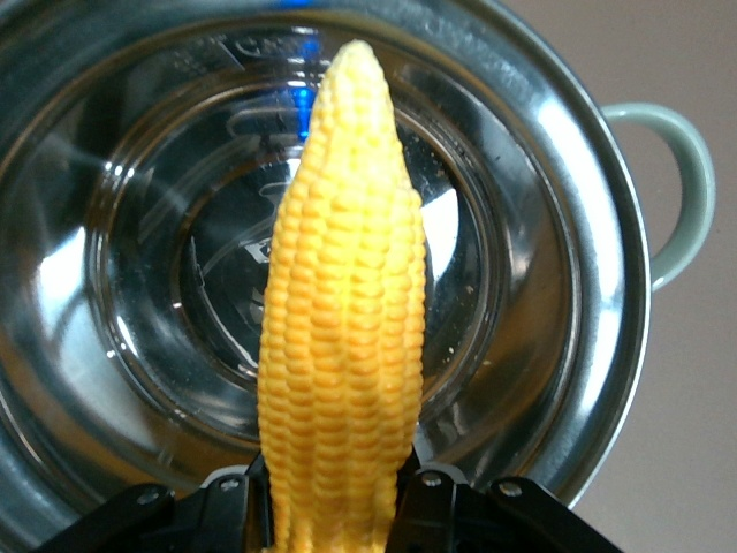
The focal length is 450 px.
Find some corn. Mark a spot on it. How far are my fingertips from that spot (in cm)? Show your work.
Where the fingertips would meet: at (342, 440), depth ≈ 16.4 cm
Corn: at (341, 312), depth ≈ 10.6 cm
Forward = object depth - fingertip depth = 10.6 - 16.4 = -5.8 cm
Right of the fingertips ≈ 0.4 cm
Down from the fingertips ≈ -5.2 cm
Distance = sqrt(forward^2 + right^2 + down^2) = sqrt((-5.8)^2 + 0.4^2 + (-5.2)^2) = 7.8 cm
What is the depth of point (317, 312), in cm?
10.6
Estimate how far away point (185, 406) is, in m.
0.19
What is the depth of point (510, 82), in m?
0.13
